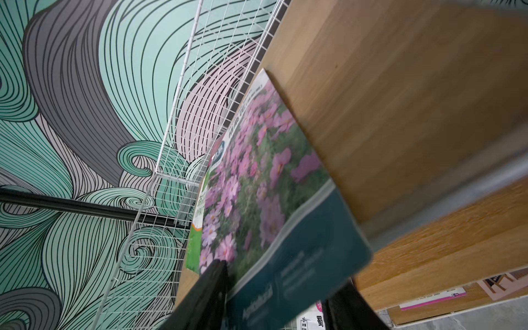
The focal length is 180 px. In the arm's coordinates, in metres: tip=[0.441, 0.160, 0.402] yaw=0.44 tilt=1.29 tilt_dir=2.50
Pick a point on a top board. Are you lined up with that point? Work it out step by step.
Top board: at (399, 100)
Where the gripper would land if lowered vertically: (269, 268)
Gap right in the image ≈ 0.080 m
Gap up in the image ≈ 0.035 m
Image right, in the arm's axes = (cos(yaw), sin(yaw)) = (cos(0.44), sin(0.44)) = (0.905, 0.426)
Image up, in the arm's axes = (-sin(yaw), cos(yaw)) = (-0.426, 0.905)
Move = gap right × image right + gap up × image up = 0.080 × (0.905, 0.426) + 0.035 × (-0.426, 0.905) = (0.057, 0.066) m
New position = tip + move = (0.441, 0.160) + (0.057, 0.066) = (0.498, 0.226) m
Distance to move = √(0.057² + 0.066²) = 0.087 m
Lined up (within 0.02 m)? 0.087 ≥ 0.02, so no
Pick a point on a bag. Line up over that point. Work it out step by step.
Bag: at (257, 185)
Where the gripper would land if lowered vertically: (269, 268)
Gap right in the image ≈ 0.006 m (measured in the arm's xy plane; from this camera angle, the point appears left of the landing spot)
Gap up in the image ≈ 0.038 m
Image right, in the arm's axes = (cos(yaw), sin(yaw)) = (cos(0.44), sin(0.44)) = (0.905, 0.426)
Image up, in the arm's axes = (-sin(yaw), cos(yaw)) = (-0.426, 0.905)
Move = gap right × image right + gap up × image up = 0.006 × (0.905, 0.426) + 0.038 × (-0.426, 0.905) = (-0.011, 0.037) m
New position = tip + move = (0.441, 0.160) + (-0.011, 0.037) = (0.430, 0.197) m
Distance to move = √((-0.011)² + 0.037²) = 0.039 m
Already lined up (within 0.02 m)? 0.039 ≥ 0.02, so no
